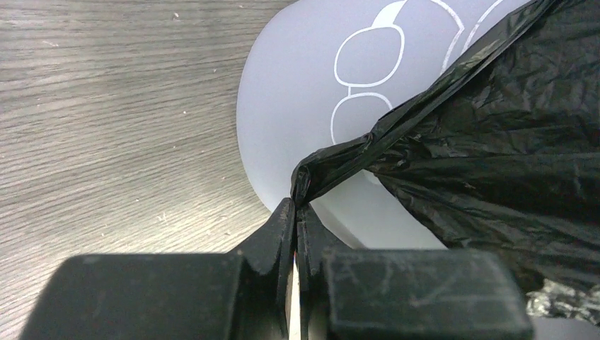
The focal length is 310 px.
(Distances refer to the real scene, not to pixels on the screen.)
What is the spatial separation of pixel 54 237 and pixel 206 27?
13.7cm

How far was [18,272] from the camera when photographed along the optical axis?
13.7cm

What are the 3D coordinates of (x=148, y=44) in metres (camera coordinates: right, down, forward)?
(-0.080, -0.068, 0.161)

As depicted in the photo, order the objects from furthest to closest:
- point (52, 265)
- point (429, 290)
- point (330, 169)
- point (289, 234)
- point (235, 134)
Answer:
point (235, 134)
point (52, 265)
point (330, 169)
point (289, 234)
point (429, 290)

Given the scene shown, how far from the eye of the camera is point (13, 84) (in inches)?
5.01

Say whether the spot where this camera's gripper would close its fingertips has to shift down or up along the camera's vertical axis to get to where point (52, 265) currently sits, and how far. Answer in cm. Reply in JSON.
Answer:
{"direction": "down", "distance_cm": 2.7}

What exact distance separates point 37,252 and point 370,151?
15.7 cm

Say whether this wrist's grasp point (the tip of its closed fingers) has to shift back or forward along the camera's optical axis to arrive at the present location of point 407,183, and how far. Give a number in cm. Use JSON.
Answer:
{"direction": "back", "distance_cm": 2.3}

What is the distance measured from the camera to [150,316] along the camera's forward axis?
3.0 cm

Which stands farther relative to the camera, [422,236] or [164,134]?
[164,134]

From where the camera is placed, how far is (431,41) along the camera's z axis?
0.10 m

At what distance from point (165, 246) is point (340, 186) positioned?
0.385 feet

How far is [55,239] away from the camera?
14.4 cm

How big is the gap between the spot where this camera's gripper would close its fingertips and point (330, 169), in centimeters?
3.6

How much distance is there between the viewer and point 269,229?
105mm

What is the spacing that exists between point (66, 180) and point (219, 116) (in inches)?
3.46

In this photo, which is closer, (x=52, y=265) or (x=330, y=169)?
(x=330, y=169)

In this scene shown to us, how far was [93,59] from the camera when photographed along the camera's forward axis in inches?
5.69

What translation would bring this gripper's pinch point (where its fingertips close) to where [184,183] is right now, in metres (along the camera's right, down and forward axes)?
(-0.068, -0.011, 0.036)

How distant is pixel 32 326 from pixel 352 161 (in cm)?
10.2

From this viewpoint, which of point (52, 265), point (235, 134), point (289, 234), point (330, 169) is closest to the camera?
point (289, 234)

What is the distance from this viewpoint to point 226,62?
7.61 inches

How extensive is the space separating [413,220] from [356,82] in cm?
6.0

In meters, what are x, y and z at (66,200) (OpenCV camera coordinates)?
(-0.112, 0.013, 0.145)

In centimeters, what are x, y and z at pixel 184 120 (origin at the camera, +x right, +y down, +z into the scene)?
(-6.8, -3.0, 17.9)

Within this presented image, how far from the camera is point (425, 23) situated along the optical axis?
102 millimetres

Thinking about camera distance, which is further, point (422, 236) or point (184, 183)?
point (184, 183)
